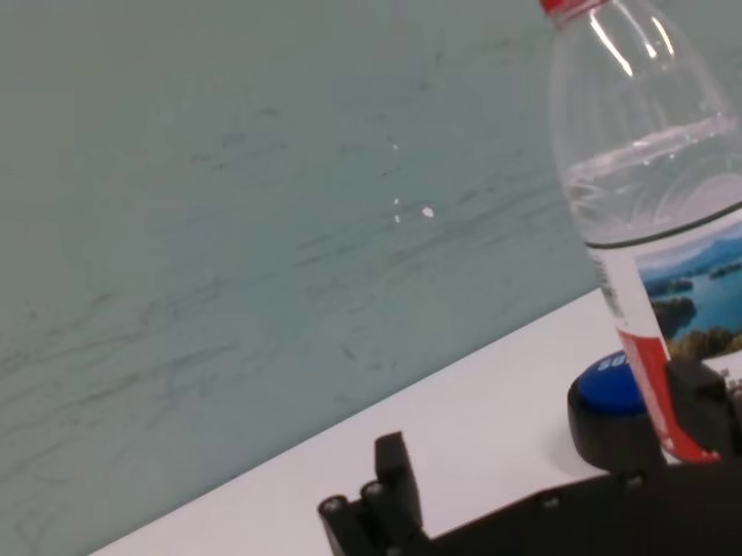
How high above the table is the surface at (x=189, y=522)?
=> Roughly 0 millimeters
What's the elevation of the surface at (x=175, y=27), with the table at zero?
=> Roughly 312 millimeters
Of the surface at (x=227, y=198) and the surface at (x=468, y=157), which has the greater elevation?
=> The surface at (x=227, y=198)
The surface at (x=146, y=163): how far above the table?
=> Roughly 235 millimeters
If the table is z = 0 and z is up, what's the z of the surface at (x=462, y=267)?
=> Roughly 68 millimeters
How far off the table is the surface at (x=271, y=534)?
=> Roughly 0 millimeters
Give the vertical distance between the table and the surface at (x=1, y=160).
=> Roughly 269 millimeters
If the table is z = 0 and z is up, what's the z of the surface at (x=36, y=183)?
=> Roughly 248 millimeters
